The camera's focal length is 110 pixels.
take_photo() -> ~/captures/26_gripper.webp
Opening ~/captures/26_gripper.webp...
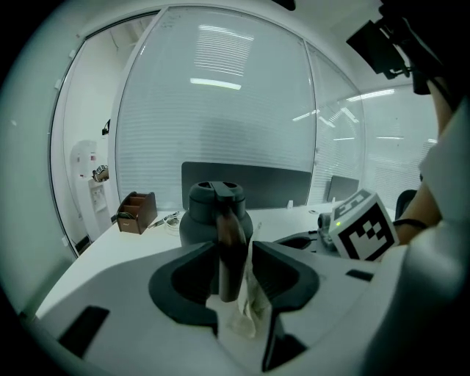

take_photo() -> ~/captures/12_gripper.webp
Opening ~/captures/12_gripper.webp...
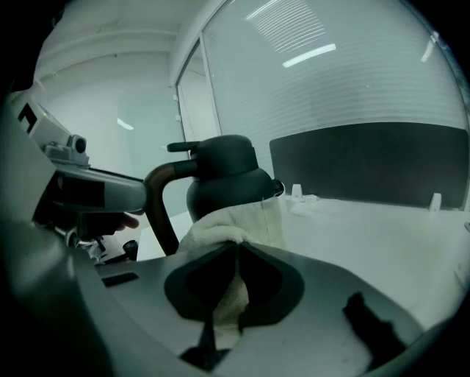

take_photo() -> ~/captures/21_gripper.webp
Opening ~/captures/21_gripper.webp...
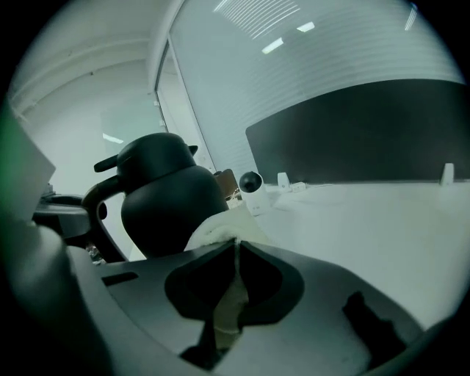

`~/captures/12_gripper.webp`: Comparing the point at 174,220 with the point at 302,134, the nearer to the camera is the point at 302,134.
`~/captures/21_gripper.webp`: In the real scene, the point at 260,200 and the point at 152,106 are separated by 197.2 cm, point to point.
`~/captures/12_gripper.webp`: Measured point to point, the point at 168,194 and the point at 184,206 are 30.0 cm apart.
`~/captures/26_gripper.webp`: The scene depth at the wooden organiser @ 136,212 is 32.3 cm.
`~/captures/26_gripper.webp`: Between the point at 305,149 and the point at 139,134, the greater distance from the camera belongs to the point at 305,149.
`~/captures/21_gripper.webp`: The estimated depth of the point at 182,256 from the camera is 6.5 cm.
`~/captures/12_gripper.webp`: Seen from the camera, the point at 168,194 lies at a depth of 142.2 cm.
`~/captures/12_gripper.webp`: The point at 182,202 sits 153.4 cm from the camera.
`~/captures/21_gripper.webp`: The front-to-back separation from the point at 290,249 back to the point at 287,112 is 10.8 cm.
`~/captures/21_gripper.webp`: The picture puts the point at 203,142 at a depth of 70.3 cm.
